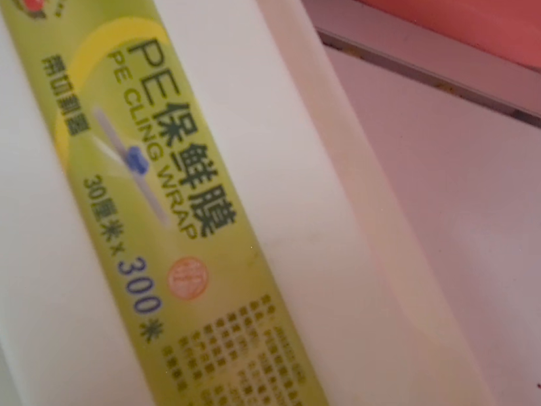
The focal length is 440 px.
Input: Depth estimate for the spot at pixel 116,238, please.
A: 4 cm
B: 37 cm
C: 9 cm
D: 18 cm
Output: C
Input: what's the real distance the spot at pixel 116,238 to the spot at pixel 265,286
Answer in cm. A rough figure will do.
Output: 3 cm
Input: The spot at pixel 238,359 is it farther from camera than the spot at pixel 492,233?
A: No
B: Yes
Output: A
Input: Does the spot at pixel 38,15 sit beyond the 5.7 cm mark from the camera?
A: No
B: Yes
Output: B
